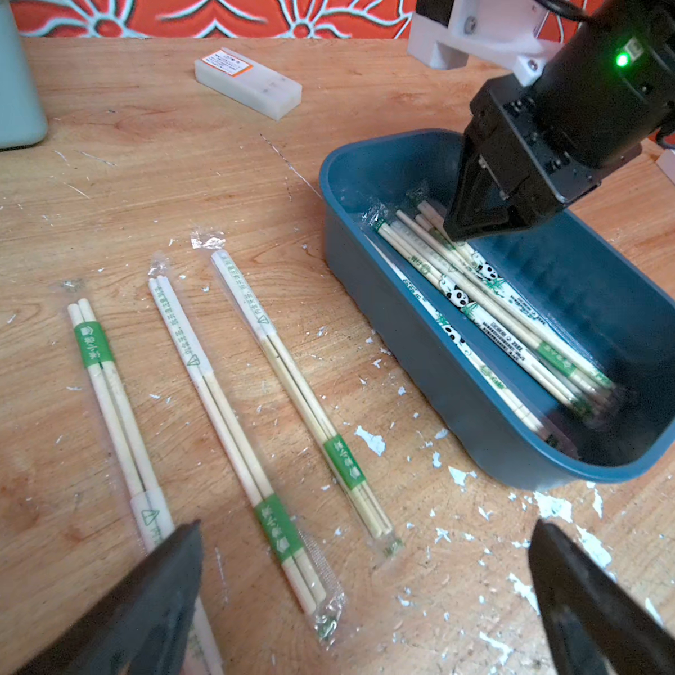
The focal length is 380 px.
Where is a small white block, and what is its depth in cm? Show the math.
Position in the image: (227, 71)
Edge pixels: (200, 58), (295, 106)
Apparent size = √((295 - 200)² + (106 - 58)²) = 106 px
Actual size ≈ 10.2 cm
Distance = focal length · actual size / apparent size = 380 · 10.2 / 106 = 36.6 cm
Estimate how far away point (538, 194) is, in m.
0.20
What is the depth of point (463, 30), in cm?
21.5
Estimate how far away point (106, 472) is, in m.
0.18
